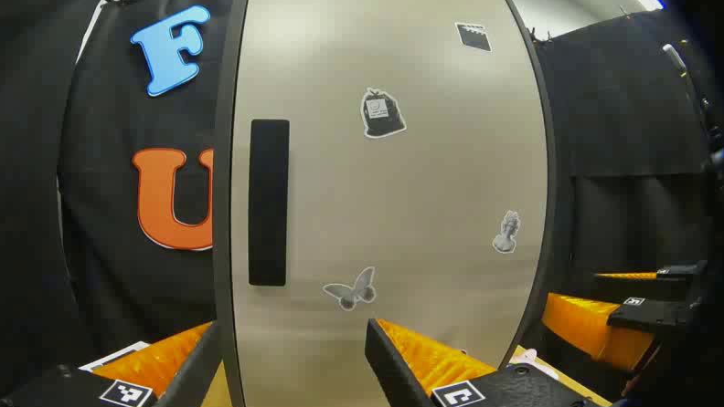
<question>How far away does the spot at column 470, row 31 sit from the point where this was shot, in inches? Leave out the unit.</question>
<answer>10</answer>
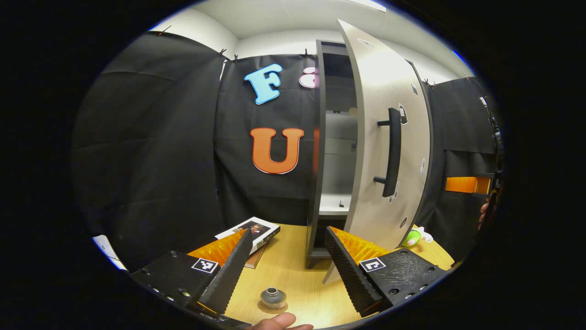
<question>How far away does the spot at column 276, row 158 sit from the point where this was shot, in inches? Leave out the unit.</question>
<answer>31</answer>
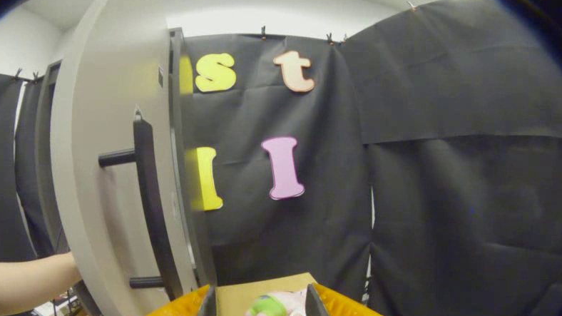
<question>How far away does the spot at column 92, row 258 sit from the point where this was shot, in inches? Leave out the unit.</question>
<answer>3</answer>
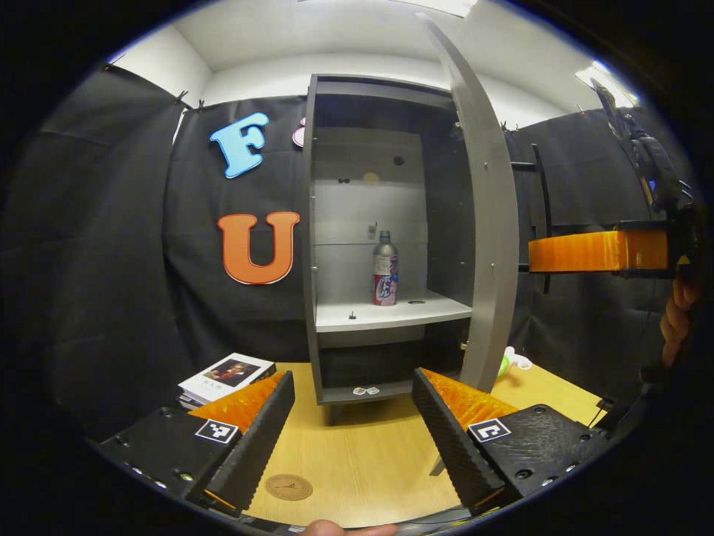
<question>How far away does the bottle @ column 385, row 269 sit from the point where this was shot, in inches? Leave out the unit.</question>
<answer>21</answer>
